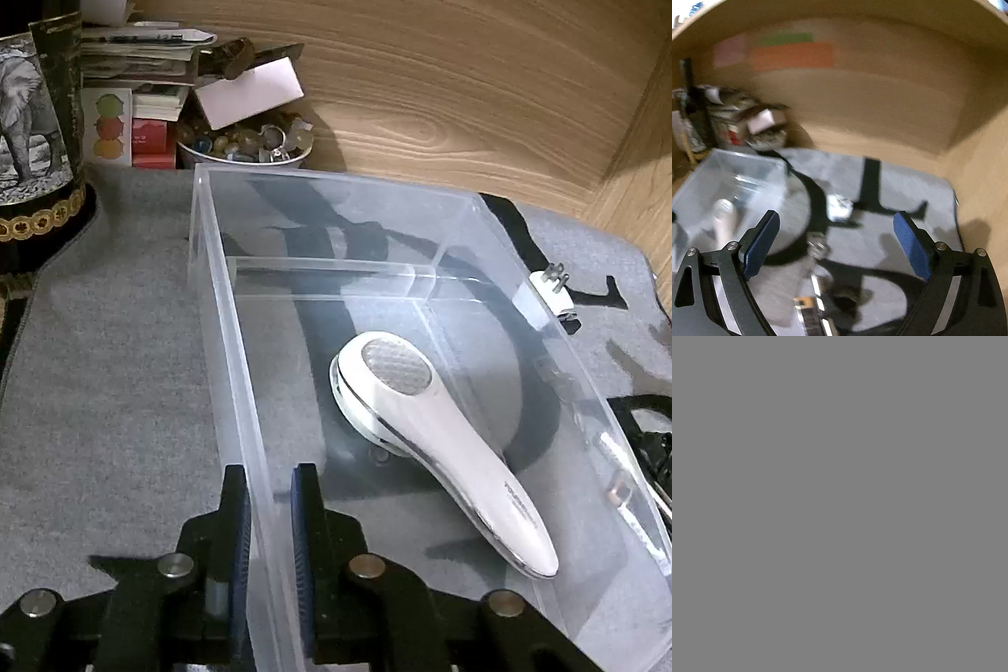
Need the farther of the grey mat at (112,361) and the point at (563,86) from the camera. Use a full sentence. Of the grey mat at (112,361) and the point at (563,86), the one with the larger depth is the point at (563,86).
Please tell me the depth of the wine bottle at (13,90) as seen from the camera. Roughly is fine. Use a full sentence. From the viewpoint of this photo, the wine bottle at (13,90) is 0.13 metres away.
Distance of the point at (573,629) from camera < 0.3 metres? Yes
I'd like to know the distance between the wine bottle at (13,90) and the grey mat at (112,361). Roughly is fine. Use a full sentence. Taking depth into account, the wine bottle at (13,90) and the grey mat at (112,361) are 0.14 metres apart.
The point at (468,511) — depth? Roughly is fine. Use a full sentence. The distance between the lens and the point at (468,511) is 0.18 metres.
